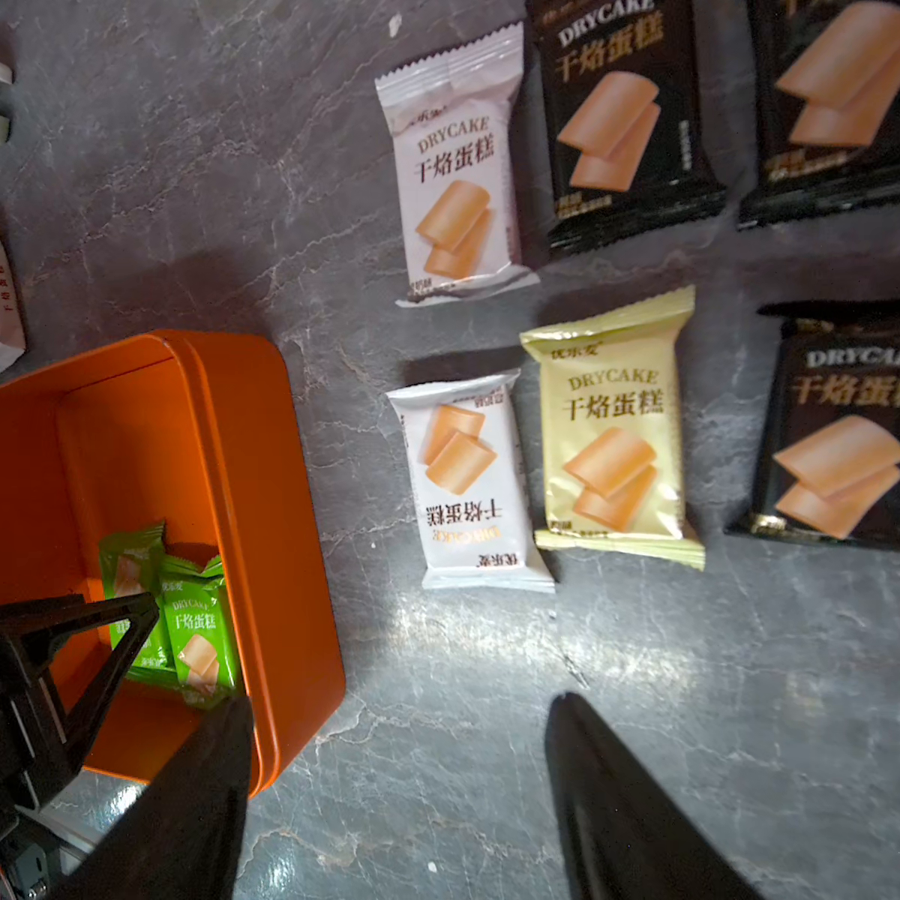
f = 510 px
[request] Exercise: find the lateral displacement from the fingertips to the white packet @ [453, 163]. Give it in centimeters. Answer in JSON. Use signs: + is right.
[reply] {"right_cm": 2.0}
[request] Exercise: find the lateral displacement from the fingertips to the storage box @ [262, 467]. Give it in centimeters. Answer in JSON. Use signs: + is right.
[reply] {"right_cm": -5.8}
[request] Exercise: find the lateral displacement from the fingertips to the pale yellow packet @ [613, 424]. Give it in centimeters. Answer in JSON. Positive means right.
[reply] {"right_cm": 7.4}
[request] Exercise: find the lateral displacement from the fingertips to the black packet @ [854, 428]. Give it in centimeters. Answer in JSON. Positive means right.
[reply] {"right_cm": 13.0}
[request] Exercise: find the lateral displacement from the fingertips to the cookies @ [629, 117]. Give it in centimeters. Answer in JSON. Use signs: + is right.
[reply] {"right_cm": 7.3}
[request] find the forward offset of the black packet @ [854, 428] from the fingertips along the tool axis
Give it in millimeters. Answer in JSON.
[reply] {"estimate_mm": 69}
